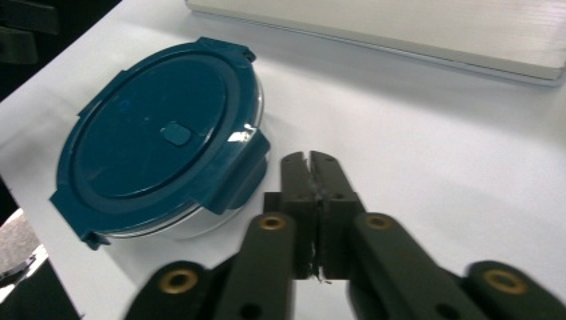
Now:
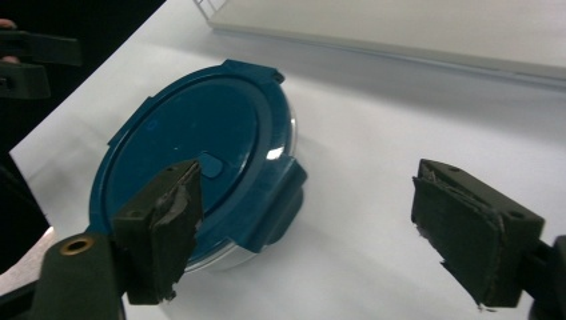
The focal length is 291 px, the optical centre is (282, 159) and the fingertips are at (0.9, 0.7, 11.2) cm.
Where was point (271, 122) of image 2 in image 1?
[239, 97]
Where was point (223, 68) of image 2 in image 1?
[197, 45]
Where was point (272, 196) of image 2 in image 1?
[236, 162]
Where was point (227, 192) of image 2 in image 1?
[194, 159]
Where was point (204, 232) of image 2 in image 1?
[170, 194]
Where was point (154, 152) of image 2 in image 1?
[125, 120]
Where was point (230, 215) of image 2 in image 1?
[195, 179]
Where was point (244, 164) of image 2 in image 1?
[211, 134]
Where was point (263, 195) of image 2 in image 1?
[227, 161]
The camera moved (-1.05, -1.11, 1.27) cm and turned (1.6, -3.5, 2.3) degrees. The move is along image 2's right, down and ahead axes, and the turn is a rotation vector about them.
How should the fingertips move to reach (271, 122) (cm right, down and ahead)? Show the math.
Match in image 1: (239, 97)
Lens distortion: small
With the camera's turn undone = (239, 97) rotated by (-1.6, 3.5, -2.3) degrees = (255, 107)
Disparity in x = 255 - 271 = -16 px
Pixels from centre = 255 - 282 = -27 px
Depth = (focal length · move right - pixels from centre · move ahead) / disparity = (291 · (-1.05) - (-27) · 1.27) / (-16) = (-305.55 - (-34.29)) / (-16) = -271.26 / (-16) = 17.0 cm
Right of the camera = (x - centre x) · depth / focal length = (271 - 282) · 17.0 / 291 = -0.6 cm
Down from the camera = (y - centre y) · depth / focal length = (122 - 159) · 17.0 / 291 = -2.2 cm
From the fingertips = (right, down, depth) - fingertips = (-0.6, -2.2, 17.0) - (0.9, 0.7, 11.2) = (-1.5, -2.9, 5.8) cm
If I closed now, would that point be between the fingertips? no
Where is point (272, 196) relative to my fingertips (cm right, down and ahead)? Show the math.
Match in image 1: (236, 162)
Lens distortion: small
With the camera's turn undone = (236, 162) rotated by (-1.6, 3.5, -2.3) degrees = (254, 172)
Disparity in y = 172 - 196 = -24 px
Pixels from centre = 172 - 159 = 13 px
Depth = (focal length · move down - pixels from centre · move ahead) / disparity = (291 · (-1.11) - 13 · 1.27) / (-24) = (-323.01 - 16.51) / (-24) = -339.52 / (-24) = 14.1 cm
Right of the camera = (x - centre x) · depth / focal length = (272 - 282) · 14.1 / 291 = -0.5 cm
Down from the camera = (y - centre y) · depth / focal length = (196 - 159) · 14.1 / 291 = 1.8 cm
From the fingertips = (right, down, depth) - fingertips = (-0.5, 1.8, 14.1) - (0.9, 0.7, 11.2) = (-1.4, 1.1, 2.9) cm
If I closed now, would that point be between the fingertips? no
